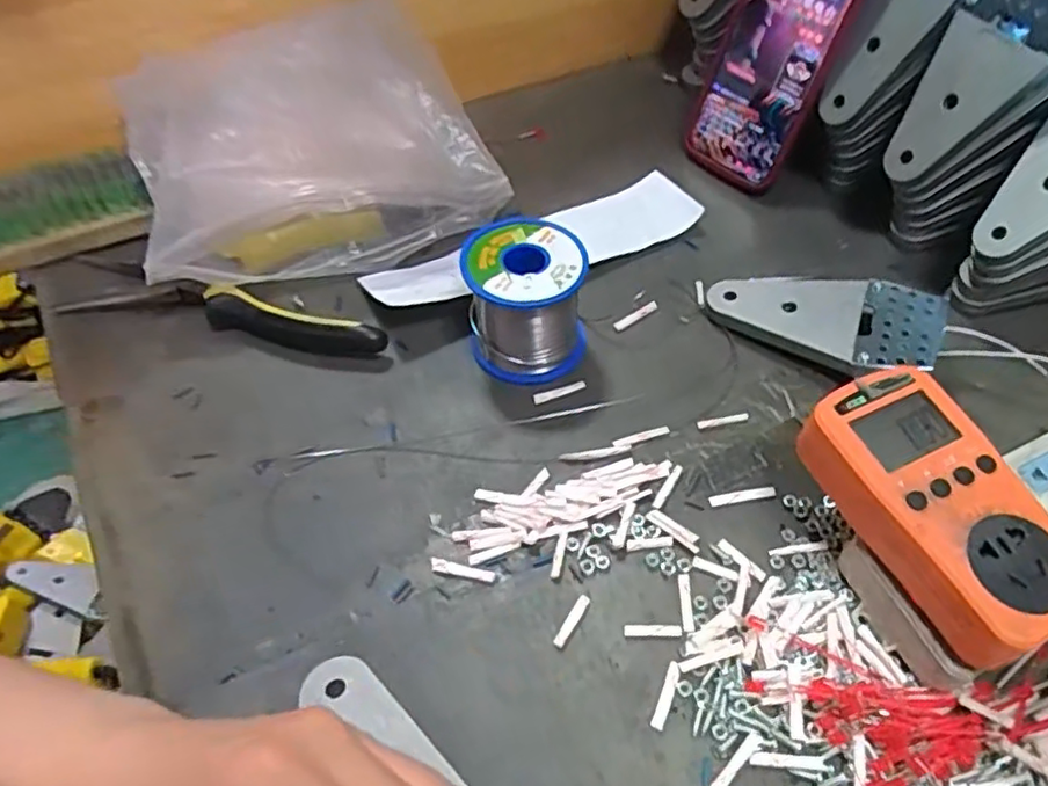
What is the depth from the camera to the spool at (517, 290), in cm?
40.6
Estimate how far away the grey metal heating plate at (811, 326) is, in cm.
43.7
